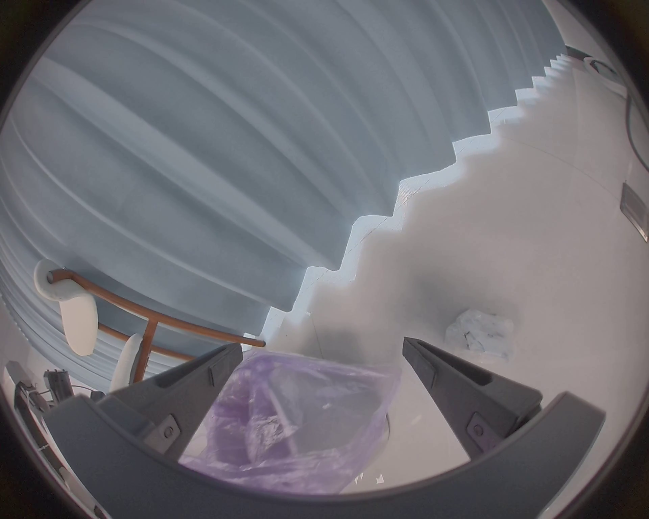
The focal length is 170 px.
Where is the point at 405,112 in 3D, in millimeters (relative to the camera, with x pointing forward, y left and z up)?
(288, -179, 322)

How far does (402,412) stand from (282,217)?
17.49 inches

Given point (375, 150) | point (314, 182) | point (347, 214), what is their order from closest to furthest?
point (375, 150)
point (314, 182)
point (347, 214)

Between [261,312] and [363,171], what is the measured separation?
0.546 metres

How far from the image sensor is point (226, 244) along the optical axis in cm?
40.0

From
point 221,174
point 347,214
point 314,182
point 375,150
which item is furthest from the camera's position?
point 347,214

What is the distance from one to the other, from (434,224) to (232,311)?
630 mm

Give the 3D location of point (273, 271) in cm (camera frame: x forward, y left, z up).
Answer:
(48.9, 14.2, -3.3)

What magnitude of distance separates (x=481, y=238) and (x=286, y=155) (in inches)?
17.30

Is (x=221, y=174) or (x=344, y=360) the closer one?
(x=221, y=174)

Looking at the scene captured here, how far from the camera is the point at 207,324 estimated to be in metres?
0.493

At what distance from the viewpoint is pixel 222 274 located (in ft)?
1.307

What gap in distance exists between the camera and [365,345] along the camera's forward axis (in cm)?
35.0

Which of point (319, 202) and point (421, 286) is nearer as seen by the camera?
point (421, 286)

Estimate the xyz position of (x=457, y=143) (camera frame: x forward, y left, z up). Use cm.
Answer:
(35.3, -37.1, 32.3)

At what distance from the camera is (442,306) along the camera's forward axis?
273 millimetres

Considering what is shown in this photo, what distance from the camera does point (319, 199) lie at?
1.392 feet

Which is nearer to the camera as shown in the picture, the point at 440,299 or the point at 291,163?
the point at 440,299

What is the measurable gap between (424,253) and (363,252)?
0.516ft

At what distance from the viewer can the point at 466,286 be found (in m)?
0.255

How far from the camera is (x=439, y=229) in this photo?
338 millimetres

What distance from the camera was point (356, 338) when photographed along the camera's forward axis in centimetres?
37.1

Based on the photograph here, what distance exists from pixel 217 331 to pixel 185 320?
111 millimetres
